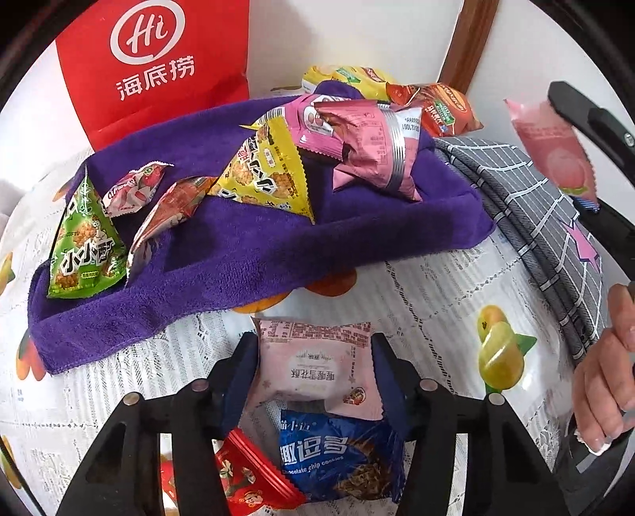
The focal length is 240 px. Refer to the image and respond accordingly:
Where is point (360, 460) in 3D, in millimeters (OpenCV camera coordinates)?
(21, 83, 85)

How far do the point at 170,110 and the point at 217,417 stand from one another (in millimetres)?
317

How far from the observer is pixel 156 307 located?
0.10m

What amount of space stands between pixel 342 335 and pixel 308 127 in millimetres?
139

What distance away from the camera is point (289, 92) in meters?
0.32

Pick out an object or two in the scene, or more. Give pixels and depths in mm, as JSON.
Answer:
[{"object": "red packet", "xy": [250, 480], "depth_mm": 74}, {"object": "pale pink snack packet", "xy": [318, 369], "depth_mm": 104}, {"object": "purple towel", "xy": [254, 254], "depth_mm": 111}, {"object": "blue chocolate chip cookie packet", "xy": [337, 453], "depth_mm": 86}]

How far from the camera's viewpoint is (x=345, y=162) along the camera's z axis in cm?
15.5

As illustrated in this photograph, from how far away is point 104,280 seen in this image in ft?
0.38

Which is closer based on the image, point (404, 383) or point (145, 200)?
point (404, 383)

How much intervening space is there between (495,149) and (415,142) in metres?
0.25

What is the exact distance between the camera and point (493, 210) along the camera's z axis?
19.1 cm

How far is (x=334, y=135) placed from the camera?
0.14 meters

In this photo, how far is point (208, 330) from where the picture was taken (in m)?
0.12

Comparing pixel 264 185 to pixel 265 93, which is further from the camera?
pixel 265 93

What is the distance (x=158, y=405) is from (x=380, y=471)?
9.9cm

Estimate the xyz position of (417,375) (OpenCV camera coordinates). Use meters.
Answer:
(0.040, 0.038, 0.081)

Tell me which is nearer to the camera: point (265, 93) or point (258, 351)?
point (258, 351)

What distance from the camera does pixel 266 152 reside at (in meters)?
0.13
